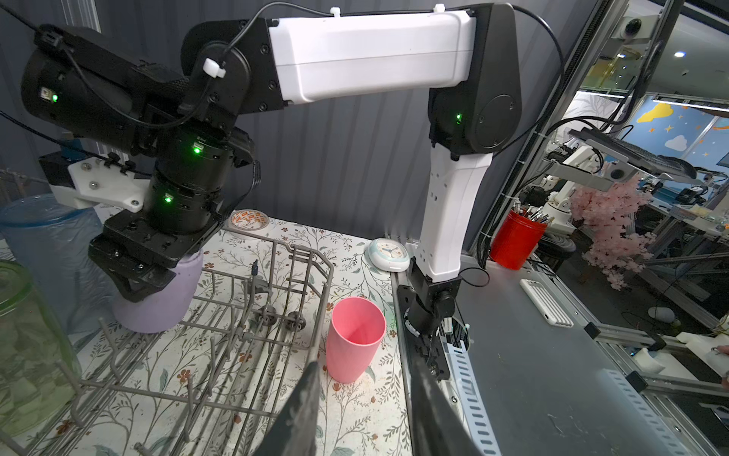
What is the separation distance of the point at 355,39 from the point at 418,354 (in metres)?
0.441

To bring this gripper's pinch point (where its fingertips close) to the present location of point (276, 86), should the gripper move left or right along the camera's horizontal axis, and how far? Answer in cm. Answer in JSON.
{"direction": "left", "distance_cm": 7.2}

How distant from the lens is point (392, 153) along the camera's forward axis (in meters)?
0.657

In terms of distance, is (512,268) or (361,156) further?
(512,268)

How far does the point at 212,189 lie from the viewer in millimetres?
242

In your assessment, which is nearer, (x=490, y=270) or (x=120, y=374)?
(x=120, y=374)

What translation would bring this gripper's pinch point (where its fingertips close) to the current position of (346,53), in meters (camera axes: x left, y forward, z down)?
(0.015, 0.127, -0.192)

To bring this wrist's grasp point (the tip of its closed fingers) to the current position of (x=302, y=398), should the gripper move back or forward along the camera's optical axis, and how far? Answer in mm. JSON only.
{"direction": "back", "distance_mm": 21}

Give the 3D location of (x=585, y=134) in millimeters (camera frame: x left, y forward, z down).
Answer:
(-470, 544, -187)

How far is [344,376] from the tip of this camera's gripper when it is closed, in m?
0.320

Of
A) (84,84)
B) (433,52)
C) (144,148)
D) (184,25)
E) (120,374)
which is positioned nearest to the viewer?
(84,84)

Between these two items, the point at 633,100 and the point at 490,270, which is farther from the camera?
the point at 490,270

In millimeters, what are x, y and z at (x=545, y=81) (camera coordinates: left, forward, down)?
(-412, 583, -312)

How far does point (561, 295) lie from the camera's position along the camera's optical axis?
75.0 cm

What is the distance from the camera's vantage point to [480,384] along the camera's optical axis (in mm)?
443

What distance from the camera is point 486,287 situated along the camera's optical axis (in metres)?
0.682

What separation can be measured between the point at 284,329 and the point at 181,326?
6.01 inches

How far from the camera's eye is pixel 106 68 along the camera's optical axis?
0.180 m

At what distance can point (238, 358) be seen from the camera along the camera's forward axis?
379 millimetres

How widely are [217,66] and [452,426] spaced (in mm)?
234

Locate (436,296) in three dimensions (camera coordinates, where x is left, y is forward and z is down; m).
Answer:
(-0.121, 0.433, 0.108)

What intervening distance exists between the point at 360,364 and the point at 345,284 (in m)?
0.214

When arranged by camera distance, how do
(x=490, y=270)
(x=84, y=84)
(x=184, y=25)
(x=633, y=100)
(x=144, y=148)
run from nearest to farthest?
(x=84, y=84) < (x=144, y=148) < (x=633, y=100) < (x=184, y=25) < (x=490, y=270)

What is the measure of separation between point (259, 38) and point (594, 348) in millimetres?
829

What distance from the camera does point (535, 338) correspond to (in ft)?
1.868

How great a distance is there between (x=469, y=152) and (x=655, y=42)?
1.265 feet

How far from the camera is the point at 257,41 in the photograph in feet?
0.631
